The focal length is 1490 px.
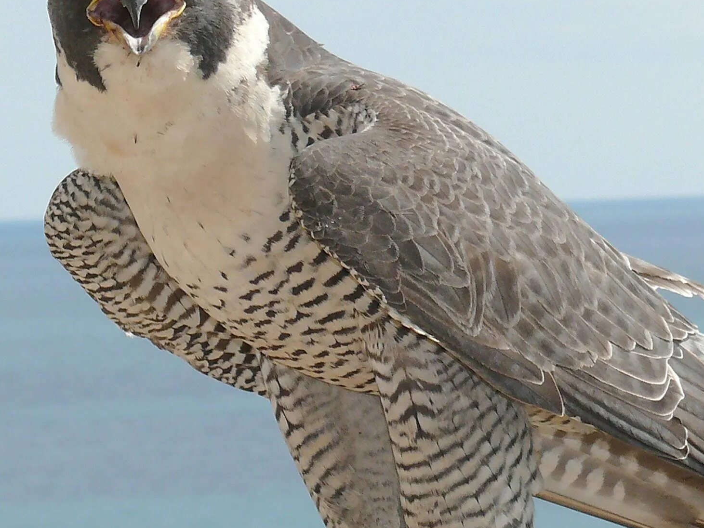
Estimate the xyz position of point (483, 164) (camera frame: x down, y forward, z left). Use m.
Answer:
(-0.23, 3.46, -0.30)

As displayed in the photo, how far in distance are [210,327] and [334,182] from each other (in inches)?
37.5

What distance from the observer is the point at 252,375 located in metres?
4.10

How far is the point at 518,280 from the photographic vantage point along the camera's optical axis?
11.0ft

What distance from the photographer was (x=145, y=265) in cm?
388

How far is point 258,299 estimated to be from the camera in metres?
3.37

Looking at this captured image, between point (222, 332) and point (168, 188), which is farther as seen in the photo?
point (222, 332)

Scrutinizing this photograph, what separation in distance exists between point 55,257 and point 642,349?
158 centimetres

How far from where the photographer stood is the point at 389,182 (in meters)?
3.20

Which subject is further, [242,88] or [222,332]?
[222,332]

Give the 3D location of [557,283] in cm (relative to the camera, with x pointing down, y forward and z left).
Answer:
(5, 345, -48)

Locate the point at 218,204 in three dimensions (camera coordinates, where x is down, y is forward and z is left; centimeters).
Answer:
(-13, 326, 29)

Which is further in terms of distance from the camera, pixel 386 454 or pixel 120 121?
pixel 386 454

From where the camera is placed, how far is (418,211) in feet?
10.6

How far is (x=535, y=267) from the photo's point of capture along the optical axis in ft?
11.2

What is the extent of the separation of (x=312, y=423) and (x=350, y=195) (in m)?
0.85

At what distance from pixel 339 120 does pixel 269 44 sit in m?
0.24

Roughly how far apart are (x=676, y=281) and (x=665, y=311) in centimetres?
35

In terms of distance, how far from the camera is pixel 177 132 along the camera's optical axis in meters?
3.19

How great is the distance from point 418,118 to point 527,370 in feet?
2.11

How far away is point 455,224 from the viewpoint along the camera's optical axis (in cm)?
328
